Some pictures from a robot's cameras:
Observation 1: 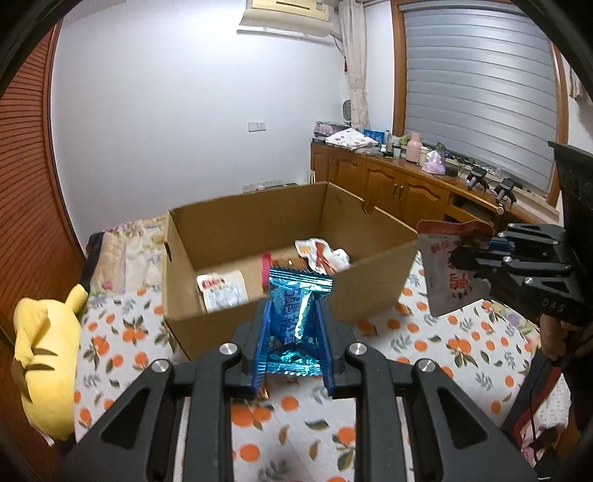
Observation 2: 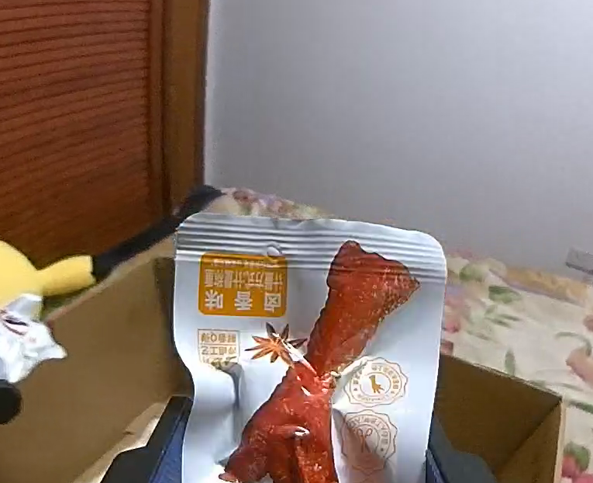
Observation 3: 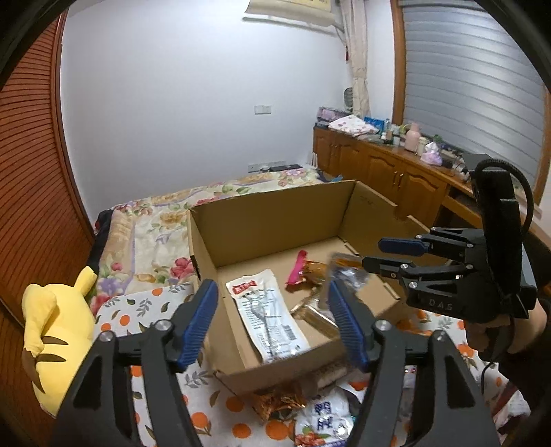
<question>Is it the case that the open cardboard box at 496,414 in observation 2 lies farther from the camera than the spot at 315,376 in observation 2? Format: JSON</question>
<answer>{"estimate": true}</answer>
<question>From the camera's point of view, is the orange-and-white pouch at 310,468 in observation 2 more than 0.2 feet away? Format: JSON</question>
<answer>{"estimate": true}</answer>
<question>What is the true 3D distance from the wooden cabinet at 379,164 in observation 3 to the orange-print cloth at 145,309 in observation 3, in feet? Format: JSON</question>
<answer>{"estimate_ft": 5.6}</answer>
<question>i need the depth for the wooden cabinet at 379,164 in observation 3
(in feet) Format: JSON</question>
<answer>{"estimate_ft": 4.8}</answer>
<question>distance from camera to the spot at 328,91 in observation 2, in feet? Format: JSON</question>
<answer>{"estimate_ft": 6.6}</answer>
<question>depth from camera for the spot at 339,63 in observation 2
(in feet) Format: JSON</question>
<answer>{"estimate_ft": 6.4}</answer>
